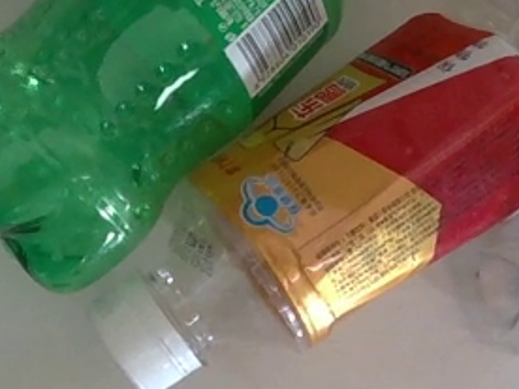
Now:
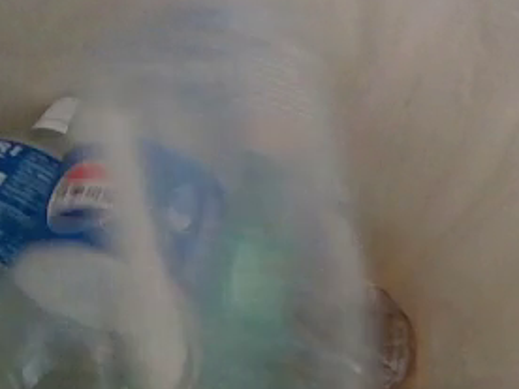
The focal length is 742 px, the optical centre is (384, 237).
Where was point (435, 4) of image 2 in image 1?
out of view
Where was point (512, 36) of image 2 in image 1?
out of view
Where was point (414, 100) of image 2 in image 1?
out of view
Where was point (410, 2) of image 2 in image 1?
out of view
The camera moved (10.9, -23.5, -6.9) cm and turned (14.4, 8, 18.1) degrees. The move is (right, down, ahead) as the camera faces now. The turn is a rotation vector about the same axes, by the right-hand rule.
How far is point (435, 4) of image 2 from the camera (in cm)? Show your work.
In image 1: out of view, so can't triangulate
Estimated depth ≈ 25.2 cm
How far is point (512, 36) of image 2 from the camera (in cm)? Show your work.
In image 1: out of view, so can't triangulate
Estimated depth ≈ 24.3 cm
